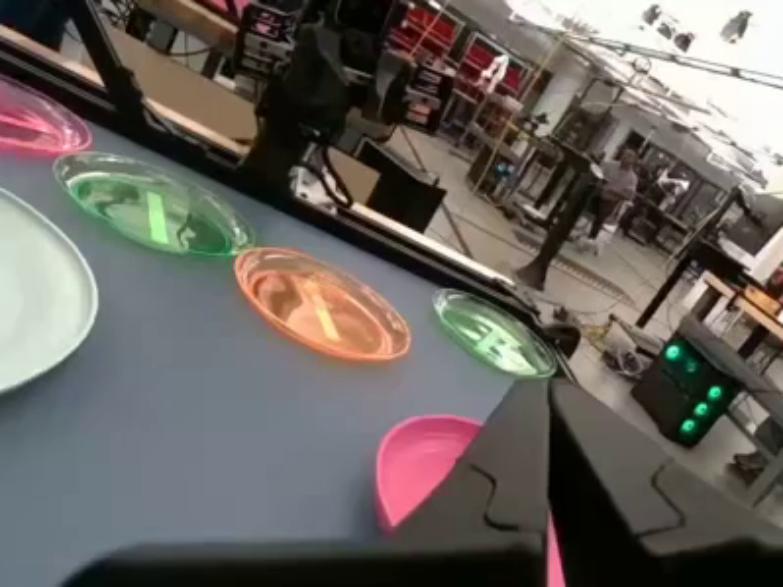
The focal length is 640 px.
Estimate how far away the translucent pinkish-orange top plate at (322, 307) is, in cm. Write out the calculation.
Physical size ≈ 16.7 cm
Opposite edges: (236, 264), (406, 349)
Apparent size = √((406 - 236)² + (349 - 264)²) = 190 px
Distance from the camera = focal length · physical size / apparent size = 640 · 16.7 / 190 = 56.3 cm
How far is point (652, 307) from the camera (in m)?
4.446
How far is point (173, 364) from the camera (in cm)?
39.5
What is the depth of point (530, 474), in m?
0.071
